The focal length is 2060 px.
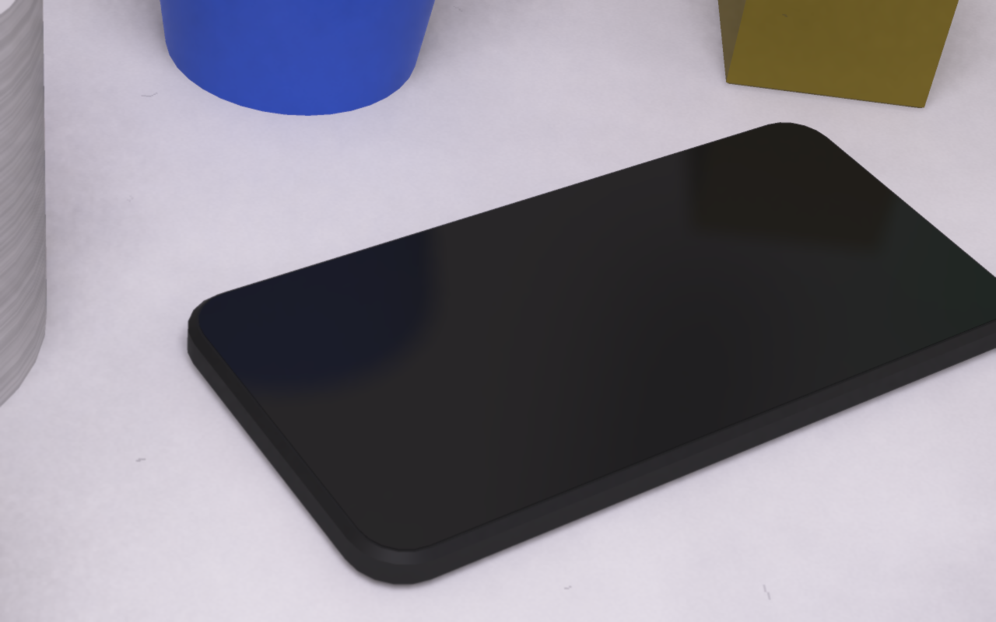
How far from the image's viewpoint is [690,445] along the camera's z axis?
381mm

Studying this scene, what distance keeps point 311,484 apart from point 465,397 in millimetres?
37

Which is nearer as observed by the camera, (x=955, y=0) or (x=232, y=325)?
(x=232, y=325)

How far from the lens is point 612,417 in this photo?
383mm

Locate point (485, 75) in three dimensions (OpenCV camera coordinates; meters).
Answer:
(-0.003, -0.055, 0.480)

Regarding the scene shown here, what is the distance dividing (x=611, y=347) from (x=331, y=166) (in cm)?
8.4

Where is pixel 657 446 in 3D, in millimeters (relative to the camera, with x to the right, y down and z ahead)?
(29, 25, 379)

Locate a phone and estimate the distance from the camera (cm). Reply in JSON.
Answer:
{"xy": [586, 344], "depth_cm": 39.8}

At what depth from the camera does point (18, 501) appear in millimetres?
359

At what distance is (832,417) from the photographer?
0.40m

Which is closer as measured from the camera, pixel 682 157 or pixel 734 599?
pixel 734 599

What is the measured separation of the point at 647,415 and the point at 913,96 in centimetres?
14.6

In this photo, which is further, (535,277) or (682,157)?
(682,157)

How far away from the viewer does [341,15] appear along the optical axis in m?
0.44

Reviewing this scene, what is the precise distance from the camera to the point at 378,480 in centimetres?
36.3

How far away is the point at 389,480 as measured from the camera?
0.36m

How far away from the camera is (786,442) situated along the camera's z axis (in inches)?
15.61

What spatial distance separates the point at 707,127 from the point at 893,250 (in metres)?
0.06
